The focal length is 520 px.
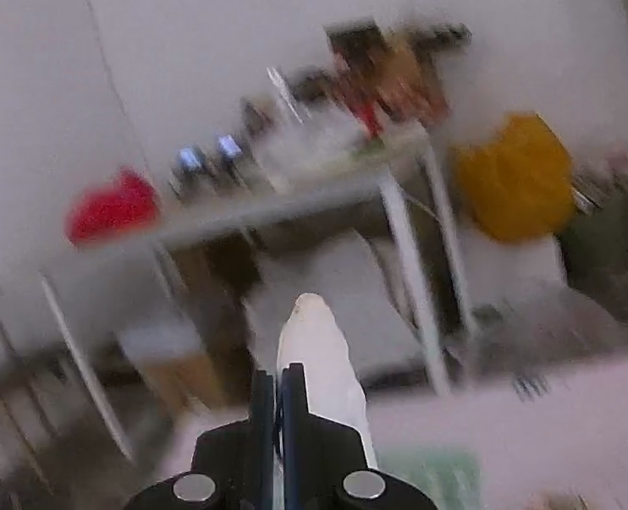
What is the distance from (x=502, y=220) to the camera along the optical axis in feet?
5.495

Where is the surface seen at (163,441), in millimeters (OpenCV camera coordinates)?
(-505, 640, 1643)

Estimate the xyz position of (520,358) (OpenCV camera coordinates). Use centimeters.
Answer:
(56.4, 27.8, 132.3)

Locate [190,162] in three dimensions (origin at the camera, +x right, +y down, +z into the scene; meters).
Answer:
(-0.431, -0.326, 1.780)

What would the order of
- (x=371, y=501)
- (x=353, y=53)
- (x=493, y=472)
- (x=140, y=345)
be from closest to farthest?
(x=371, y=501) → (x=493, y=472) → (x=140, y=345) → (x=353, y=53)

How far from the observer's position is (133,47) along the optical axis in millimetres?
2529

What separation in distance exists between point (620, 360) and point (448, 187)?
4.578 ft

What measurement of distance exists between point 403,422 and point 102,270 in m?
2.031

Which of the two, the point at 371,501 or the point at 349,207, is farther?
the point at 349,207

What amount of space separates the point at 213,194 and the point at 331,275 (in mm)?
449

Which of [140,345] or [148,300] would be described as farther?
[148,300]

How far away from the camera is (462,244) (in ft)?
5.895

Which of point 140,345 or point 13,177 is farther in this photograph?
point 13,177

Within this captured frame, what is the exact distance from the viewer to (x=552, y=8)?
1809 millimetres

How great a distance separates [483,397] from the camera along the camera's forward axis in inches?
22.17

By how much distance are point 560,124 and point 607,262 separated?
0.597 meters

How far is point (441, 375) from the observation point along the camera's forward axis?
3.597ft

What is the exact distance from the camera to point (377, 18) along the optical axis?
6.789 feet

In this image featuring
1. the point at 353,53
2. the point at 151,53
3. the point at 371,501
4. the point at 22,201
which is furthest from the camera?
the point at 151,53

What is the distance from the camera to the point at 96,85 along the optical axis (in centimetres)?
251.9

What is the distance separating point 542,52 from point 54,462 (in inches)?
98.32

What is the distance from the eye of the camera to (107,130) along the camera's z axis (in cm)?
254.8

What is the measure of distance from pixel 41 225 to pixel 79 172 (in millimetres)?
372
